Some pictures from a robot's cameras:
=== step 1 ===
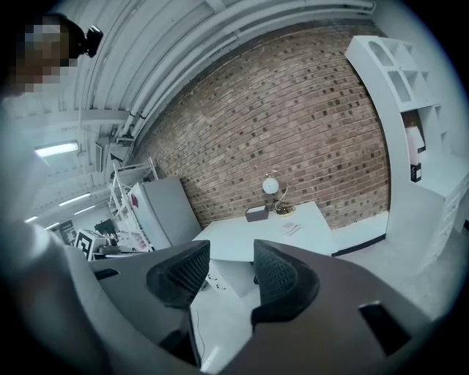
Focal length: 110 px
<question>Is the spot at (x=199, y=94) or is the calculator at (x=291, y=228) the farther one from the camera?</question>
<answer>The spot at (x=199, y=94)</answer>
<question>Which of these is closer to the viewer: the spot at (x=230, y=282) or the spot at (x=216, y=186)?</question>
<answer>The spot at (x=230, y=282)</answer>
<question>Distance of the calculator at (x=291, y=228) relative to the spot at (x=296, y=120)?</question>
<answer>33.7 inches</answer>
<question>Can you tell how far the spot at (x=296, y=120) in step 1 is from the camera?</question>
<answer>30.6 inches</answer>
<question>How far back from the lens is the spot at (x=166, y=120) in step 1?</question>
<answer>52.6 inches</answer>
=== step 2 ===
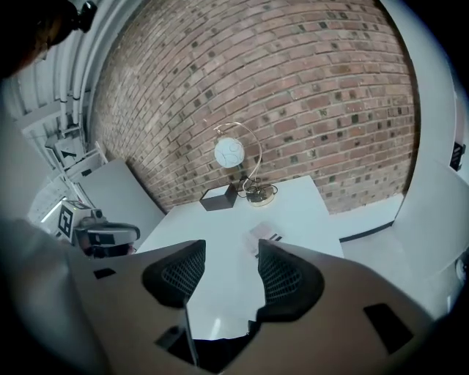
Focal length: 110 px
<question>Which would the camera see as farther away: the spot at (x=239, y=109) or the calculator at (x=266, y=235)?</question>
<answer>The spot at (x=239, y=109)</answer>
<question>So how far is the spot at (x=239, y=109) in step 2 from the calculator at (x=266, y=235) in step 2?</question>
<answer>21.5 inches</answer>
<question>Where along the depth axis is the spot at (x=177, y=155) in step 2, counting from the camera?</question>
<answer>27.7 inches</answer>
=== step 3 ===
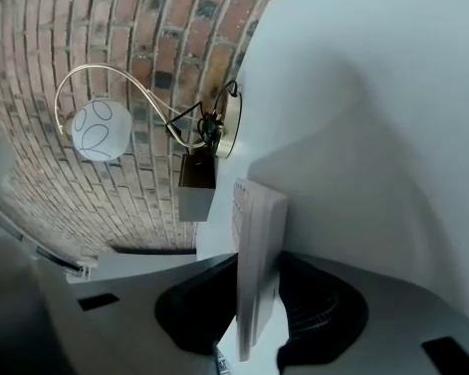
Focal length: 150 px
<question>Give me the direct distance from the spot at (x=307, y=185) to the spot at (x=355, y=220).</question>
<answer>1.7 inches</answer>
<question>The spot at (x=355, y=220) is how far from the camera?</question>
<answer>2.5 inches</answer>
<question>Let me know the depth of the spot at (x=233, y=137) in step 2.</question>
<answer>21.4 inches</answer>
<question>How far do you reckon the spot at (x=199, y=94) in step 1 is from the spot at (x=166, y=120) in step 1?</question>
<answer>26.5 inches</answer>
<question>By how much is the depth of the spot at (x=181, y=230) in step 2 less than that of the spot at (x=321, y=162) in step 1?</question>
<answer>5.3 inches</answer>
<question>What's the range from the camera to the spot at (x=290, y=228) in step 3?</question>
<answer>4.6 inches</answer>
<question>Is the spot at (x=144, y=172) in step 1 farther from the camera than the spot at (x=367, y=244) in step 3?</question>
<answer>Yes</answer>
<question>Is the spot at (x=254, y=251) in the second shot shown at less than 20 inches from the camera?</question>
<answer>Yes</answer>
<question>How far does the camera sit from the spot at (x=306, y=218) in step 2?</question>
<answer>13.7 inches</answer>
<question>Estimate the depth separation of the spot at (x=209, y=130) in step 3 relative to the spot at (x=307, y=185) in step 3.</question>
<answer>6.6 inches</answer>
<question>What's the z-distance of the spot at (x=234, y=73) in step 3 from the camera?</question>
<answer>12.2 inches</answer>
